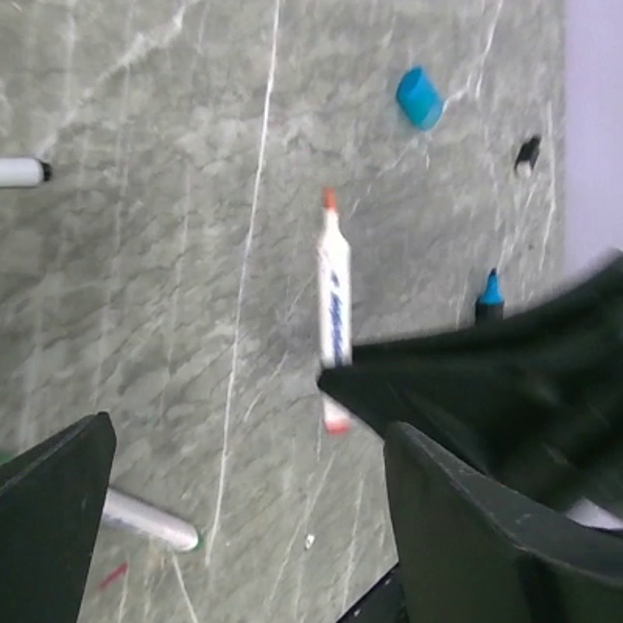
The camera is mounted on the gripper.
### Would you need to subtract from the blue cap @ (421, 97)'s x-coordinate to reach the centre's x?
yes

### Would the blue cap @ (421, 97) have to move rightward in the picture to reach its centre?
no

